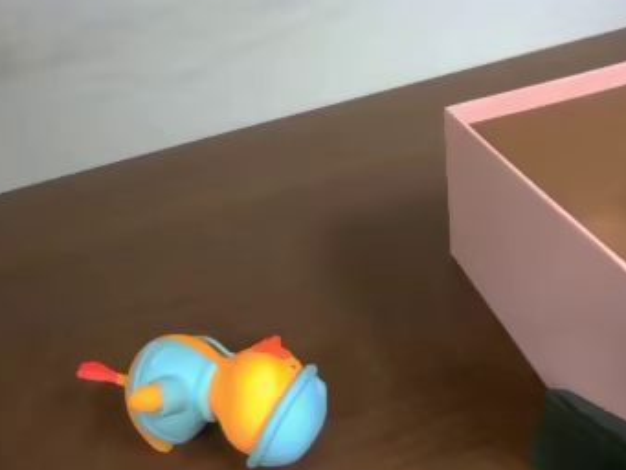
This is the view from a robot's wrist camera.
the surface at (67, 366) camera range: 0.363 m
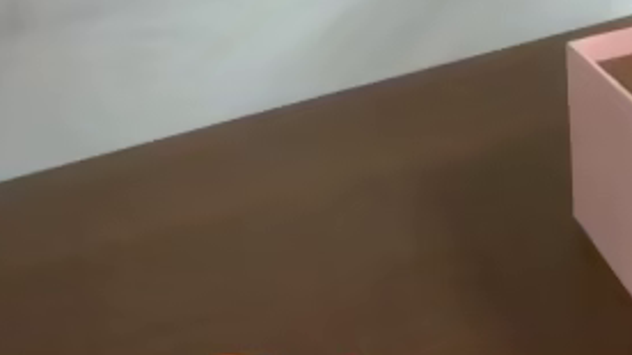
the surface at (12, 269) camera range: 0.496 m
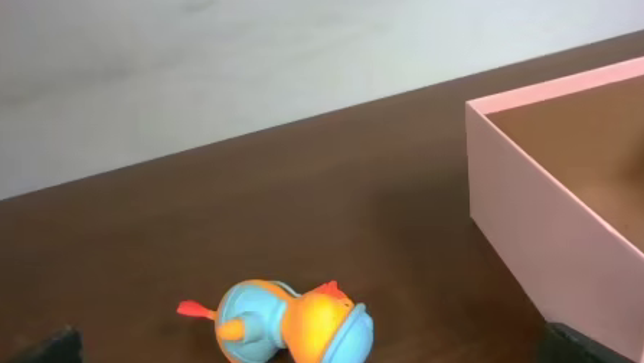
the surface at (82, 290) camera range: 0.414 m
